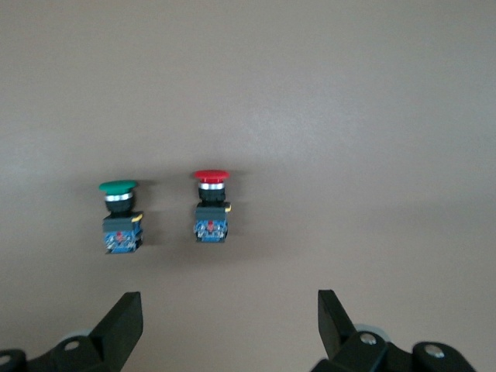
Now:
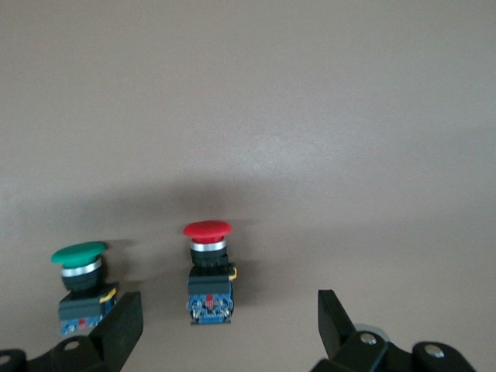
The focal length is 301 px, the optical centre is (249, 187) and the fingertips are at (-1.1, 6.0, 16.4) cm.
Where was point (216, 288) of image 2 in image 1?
[215, 216]
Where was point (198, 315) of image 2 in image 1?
[201, 235]
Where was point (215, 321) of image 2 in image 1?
[213, 240]
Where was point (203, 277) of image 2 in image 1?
[206, 208]
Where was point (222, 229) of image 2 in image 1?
[222, 174]
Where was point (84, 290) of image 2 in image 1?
[121, 212]
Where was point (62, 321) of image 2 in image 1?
[105, 232]
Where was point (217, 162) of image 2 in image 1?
[221, 126]
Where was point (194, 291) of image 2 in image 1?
[200, 218]
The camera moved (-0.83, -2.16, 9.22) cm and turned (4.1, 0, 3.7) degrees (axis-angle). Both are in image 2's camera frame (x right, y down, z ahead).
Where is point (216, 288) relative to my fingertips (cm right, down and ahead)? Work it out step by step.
Same point in image 1: (215, 216)
Lens distortion: small
With the camera's turn undone = (215, 216) rotated by (-4.1, 0, -3.7) degrees = (217, 240)
Shift in y = 240 - 288 = -48 px
Pixels from centre = 240 - 187 = 53 px
Depth = (focal length · move down - pixels from centre · move ahead) / shift = (301 · (-2.16) - 53 · 9.22) / (-48) = (-650.16 - 488.66) / (-48) = -1138.82 / (-48) = 23.7 cm
Right of the camera = (x - centre x) · depth / focal length = (216 - 249) · 23.7 / 301 = -2.6 cm
Down from the camera = (y - centre y) · depth / focal length = (288 - 187) · 23.7 / 301 = 8.0 cm
From the fingertips = (right, down, depth) - fingertips = (-2.6, 8.0, 23.7) - (-1.1, 6.0, 16.4) = (-1.5, 2.0, 7.3) cm
Between the fingers? no
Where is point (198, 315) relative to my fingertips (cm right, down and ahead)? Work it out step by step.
Same point in image 1: (201, 235)
Lens distortion: small
With the camera's turn undone = (201, 235) rotated by (-4.1, 0, -3.7) degrees = (204, 260)
Shift in y = 260 - 315 = -55 px
Pixels from centre = 260 - 187 = 73 px
Depth = (focal length · move down - pixels from centre · move ahead) / shift = (301 · (-2.16) - 73 · 9.22) / (-55) = (-650.16 - 673.06) / (-55) = -1323.22 / (-55) = 24.1 cm
Right of the camera ≈ -4.2 cm
Down from the camera ≈ 10.3 cm
From the fingertips = (right, down, depth) - fingertips = (-4.2, 10.3, 24.1) - (-1.1, 6.0, 16.4) = (-3.1, 4.3, 7.7) cm
Between the fingers? no
